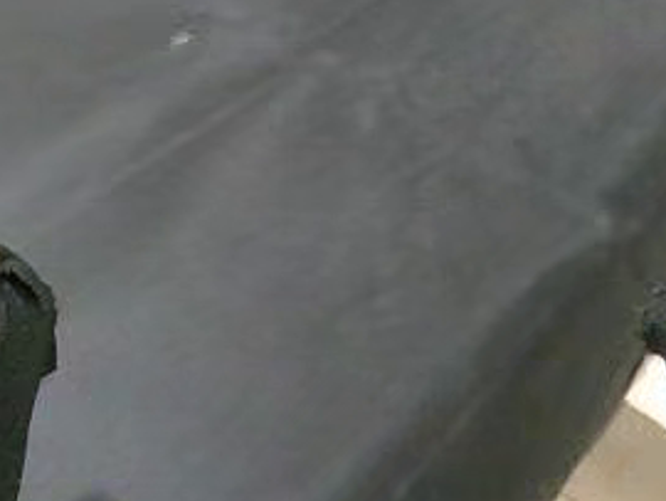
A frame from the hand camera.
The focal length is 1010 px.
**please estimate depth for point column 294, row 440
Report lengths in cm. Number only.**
17.0

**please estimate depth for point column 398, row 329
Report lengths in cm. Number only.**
18.5

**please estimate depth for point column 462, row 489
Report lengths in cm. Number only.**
17.7

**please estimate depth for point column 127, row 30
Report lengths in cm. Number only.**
21.9

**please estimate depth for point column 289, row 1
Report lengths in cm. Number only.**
23.2

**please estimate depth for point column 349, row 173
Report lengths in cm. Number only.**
20.4

